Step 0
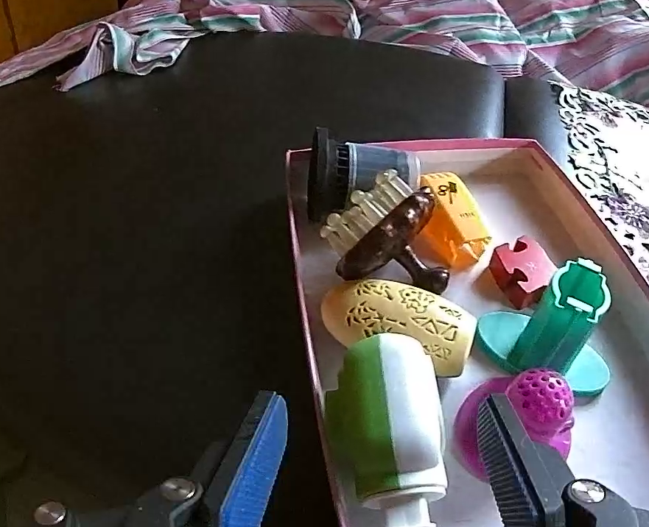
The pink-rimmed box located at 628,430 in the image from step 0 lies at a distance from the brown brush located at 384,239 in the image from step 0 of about 16.1 cm.
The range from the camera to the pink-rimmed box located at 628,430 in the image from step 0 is 18.1 cm.
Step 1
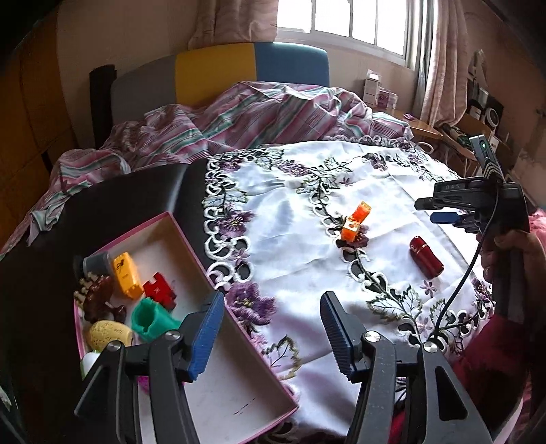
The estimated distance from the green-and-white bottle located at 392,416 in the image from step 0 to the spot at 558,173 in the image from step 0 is 23.3 cm.
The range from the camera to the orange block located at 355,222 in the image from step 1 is 29.2 cm.
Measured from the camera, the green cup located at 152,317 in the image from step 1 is 16.3 cm away.
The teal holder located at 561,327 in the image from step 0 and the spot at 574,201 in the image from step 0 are 13.7 cm apart.
